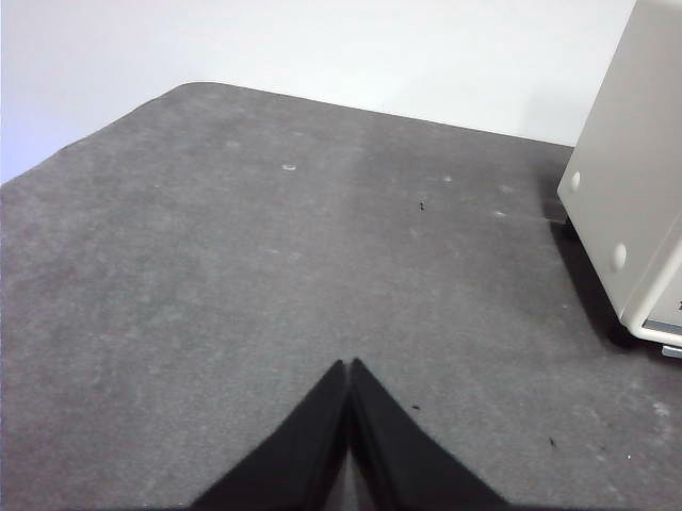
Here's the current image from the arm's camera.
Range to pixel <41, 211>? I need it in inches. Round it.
It's 15 in away.
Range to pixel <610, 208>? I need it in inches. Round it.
It's 14 in away.
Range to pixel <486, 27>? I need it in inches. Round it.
It's 24 in away.
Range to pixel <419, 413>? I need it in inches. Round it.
It's 10 in away.
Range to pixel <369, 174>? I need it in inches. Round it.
It's 20 in away.
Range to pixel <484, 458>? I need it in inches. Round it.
It's 10 in away.
